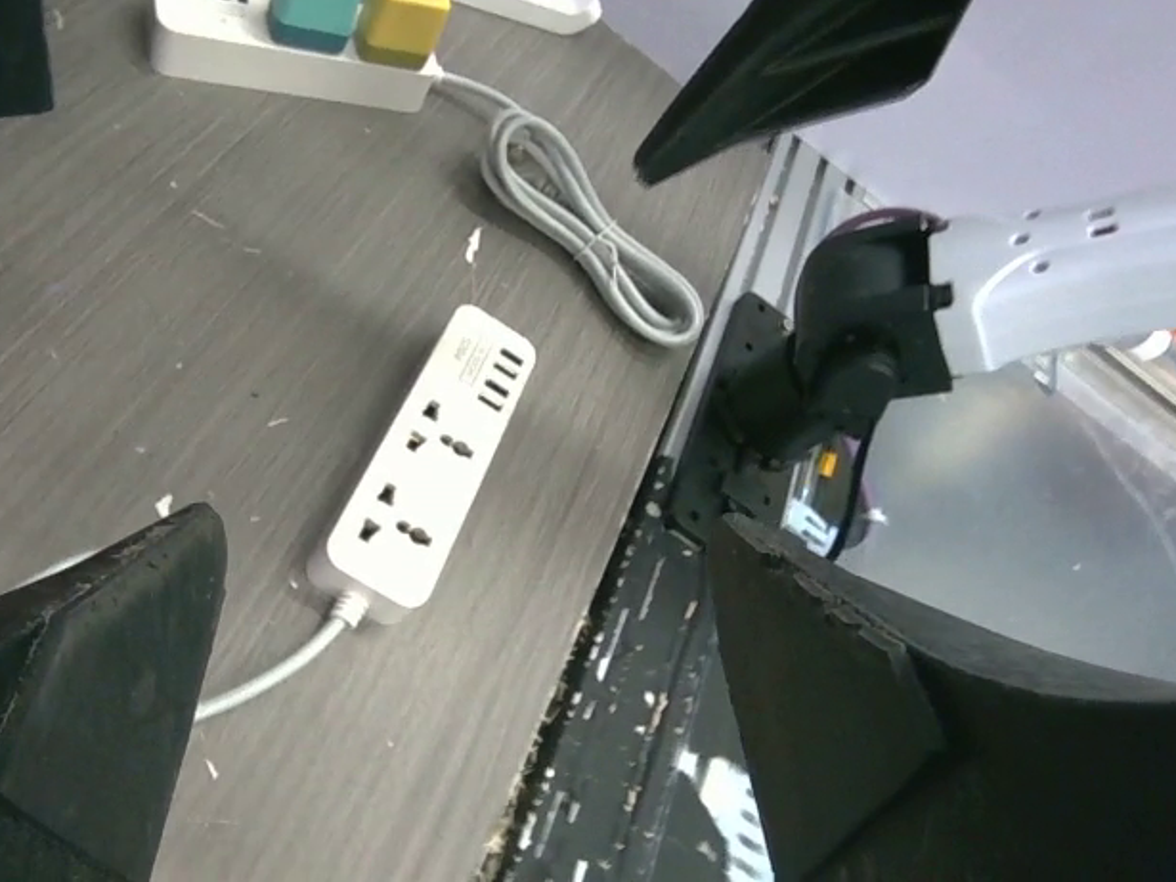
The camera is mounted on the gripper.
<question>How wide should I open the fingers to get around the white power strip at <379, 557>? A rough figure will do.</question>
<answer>Maybe 5 centimetres.</answer>
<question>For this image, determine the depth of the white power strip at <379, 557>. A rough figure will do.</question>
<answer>It's 34 centimetres away.</answer>
